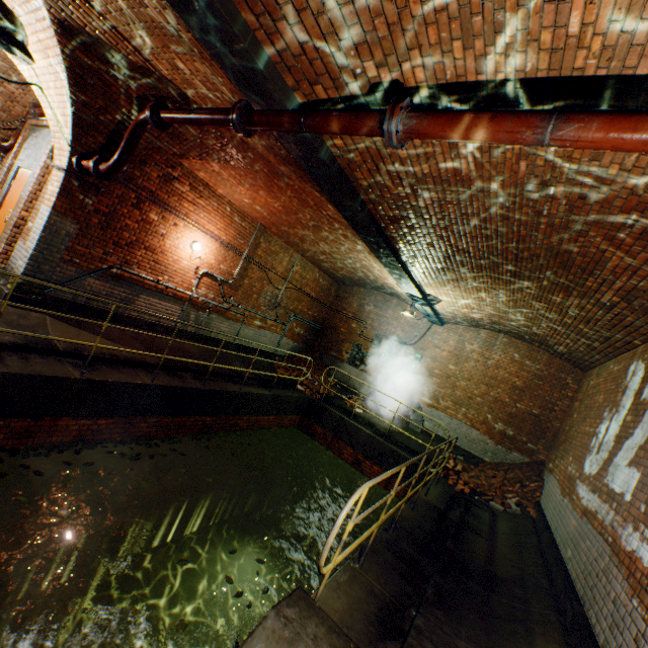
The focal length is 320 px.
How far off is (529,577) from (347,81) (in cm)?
669

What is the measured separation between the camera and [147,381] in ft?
20.6

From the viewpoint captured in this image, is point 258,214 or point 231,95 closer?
point 231,95

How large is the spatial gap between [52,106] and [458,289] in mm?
8899

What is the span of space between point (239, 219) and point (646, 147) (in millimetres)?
8726

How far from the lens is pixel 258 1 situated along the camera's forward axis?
8.43ft

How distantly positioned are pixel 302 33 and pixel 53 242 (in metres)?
5.90

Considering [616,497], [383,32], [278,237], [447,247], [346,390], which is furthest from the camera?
[346,390]

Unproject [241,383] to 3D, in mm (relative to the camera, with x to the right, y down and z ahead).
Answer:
(-2324, 1668, 9125)

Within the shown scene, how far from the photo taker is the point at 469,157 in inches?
142

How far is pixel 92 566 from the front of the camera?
22.2 ft

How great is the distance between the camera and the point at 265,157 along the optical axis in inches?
233

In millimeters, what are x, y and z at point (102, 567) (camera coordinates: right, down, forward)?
(-4724, 5199, 6918)

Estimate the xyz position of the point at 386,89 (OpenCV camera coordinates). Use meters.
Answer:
(0.59, -2.22, 3.06)

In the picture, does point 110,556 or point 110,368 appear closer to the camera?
point 110,368

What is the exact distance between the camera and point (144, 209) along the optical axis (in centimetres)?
720

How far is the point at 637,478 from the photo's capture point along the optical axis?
379 centimetres

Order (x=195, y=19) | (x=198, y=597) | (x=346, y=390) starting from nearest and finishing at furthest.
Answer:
(x=195, y=19) → (x=198, y=597) → (x=346, y=390)

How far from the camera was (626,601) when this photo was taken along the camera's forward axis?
299 cm

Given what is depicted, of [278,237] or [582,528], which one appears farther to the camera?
[278,237]

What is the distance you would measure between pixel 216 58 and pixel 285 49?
29.3 inches

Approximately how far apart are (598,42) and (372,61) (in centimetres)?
161

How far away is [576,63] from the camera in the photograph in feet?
7.44
